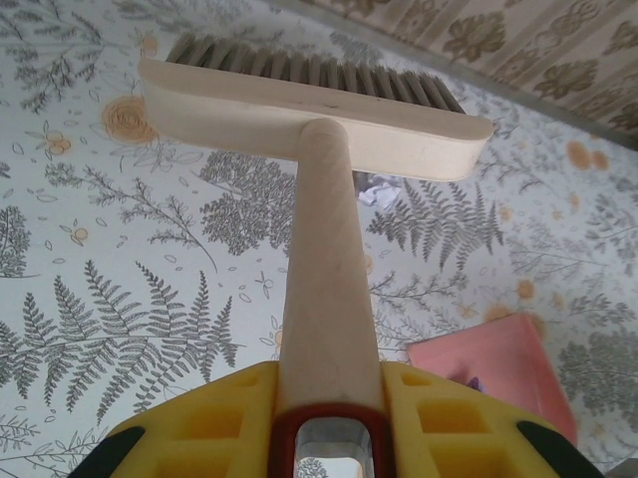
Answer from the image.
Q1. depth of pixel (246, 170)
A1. 31 cm.

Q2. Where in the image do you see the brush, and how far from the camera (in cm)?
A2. (317, 109), 15 cm

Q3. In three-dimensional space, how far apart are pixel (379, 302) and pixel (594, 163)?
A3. 37 cm.

